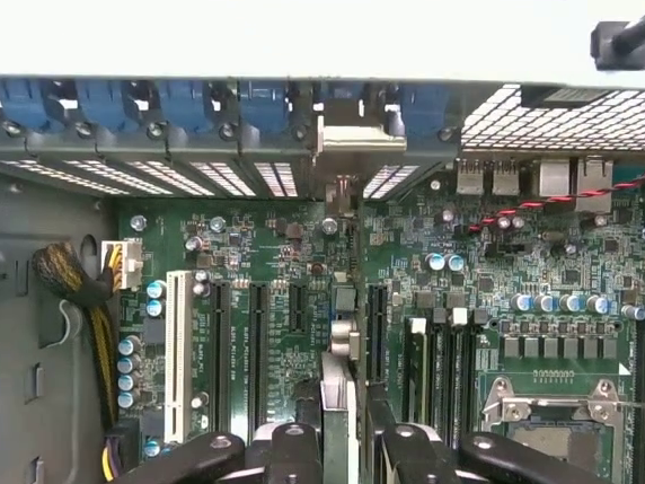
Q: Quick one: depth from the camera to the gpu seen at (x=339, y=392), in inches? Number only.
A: 5.3
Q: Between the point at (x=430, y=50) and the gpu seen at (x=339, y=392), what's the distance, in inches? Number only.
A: 3.9
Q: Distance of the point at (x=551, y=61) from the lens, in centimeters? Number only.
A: 8.6
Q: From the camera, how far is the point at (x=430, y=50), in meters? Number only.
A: 0.085
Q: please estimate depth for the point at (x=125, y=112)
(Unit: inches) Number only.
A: 4.5
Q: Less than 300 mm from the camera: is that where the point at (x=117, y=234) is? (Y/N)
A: Y
